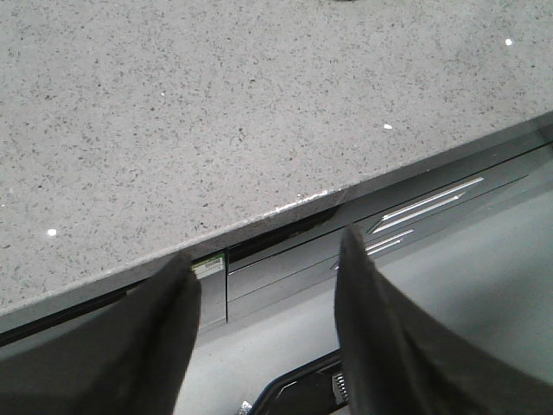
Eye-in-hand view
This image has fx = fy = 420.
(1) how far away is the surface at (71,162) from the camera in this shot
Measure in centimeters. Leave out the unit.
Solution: 26.7
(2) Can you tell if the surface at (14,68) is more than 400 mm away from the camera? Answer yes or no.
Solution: no
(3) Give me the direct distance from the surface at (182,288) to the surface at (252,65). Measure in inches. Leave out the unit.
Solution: 9.4
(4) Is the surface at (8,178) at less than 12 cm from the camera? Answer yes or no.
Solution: no
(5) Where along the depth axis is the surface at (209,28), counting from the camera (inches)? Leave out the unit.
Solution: 12.6
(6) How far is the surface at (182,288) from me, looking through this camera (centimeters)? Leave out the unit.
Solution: 10.3
